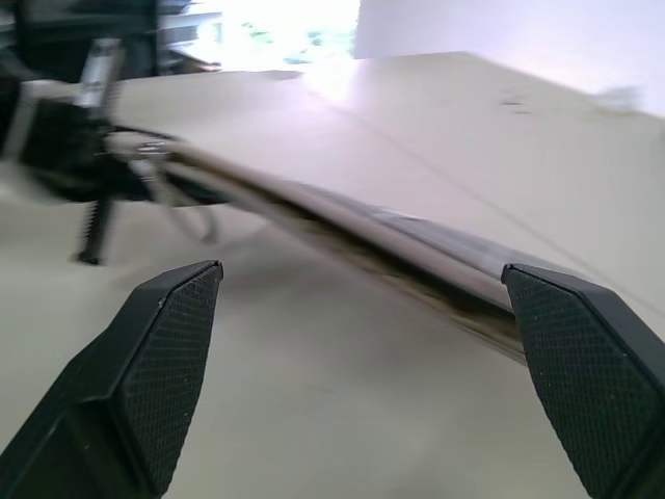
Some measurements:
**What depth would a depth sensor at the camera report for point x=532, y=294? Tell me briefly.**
About 3.5 inches.

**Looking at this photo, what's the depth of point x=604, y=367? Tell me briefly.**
The depth is 2.6 inches.

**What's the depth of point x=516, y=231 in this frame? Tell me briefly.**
Around 11.6 inches.

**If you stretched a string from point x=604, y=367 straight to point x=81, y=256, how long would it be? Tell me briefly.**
9.0 inches or so.

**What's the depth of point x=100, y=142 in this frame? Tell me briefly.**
It's roughly 8.1 inches from the lens.

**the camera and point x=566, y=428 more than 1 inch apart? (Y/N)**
Y

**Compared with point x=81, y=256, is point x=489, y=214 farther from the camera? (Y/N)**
Y

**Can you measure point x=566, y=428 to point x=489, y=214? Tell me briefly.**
Roughly 10.1 inches in a straight line.

